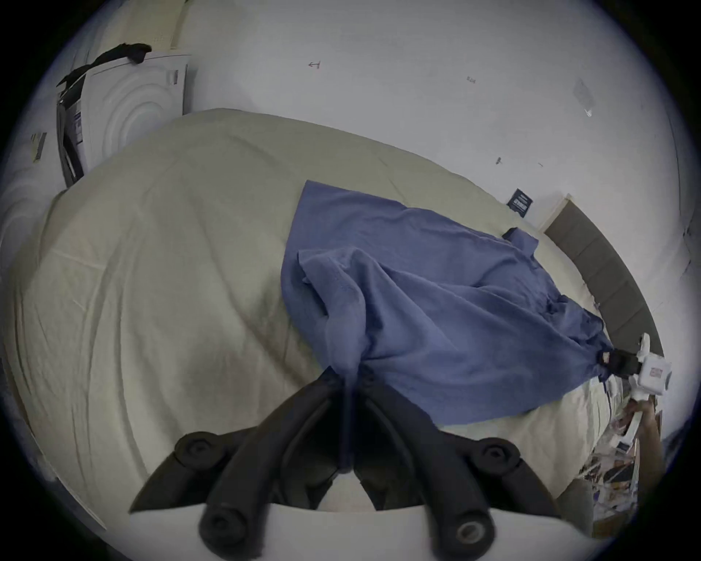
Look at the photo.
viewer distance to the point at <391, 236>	269 millimeters
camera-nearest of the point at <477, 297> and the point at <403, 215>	the point at <477, 297>
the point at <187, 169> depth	242 millimeters
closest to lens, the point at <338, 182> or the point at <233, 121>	the point at <338, 182>
